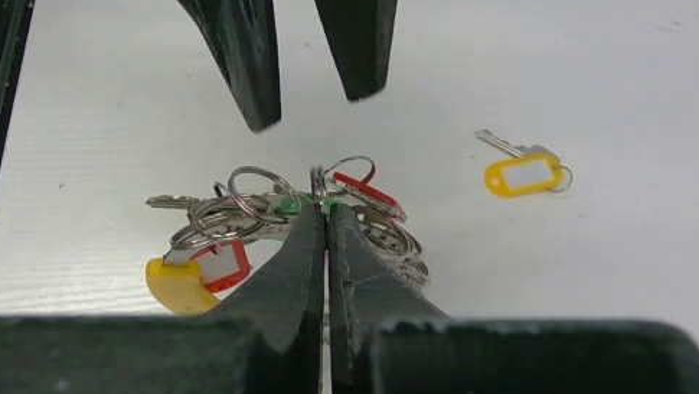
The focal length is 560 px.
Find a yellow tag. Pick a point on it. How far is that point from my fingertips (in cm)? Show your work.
Where the fingertips would meet: pixel (328, 214), depth ≈ 14.9 cm
Yellow tag: pixel (532, 173), depth ≈ 33.4 cm
Forward = object depth - fingertip depth = 33.4 - 14.9 = 18.5 cm
Right of the fingertips ≈ 11.9 cm
Down from the fingertips ≈ -0.3 cm
Total distance = √(forward² + right² + down²) = √(18.5² + 11.9² + (-0.3)²) = 22.0 cm
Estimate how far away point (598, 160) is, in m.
0.347
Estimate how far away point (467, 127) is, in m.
0.348
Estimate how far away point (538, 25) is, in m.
0.400
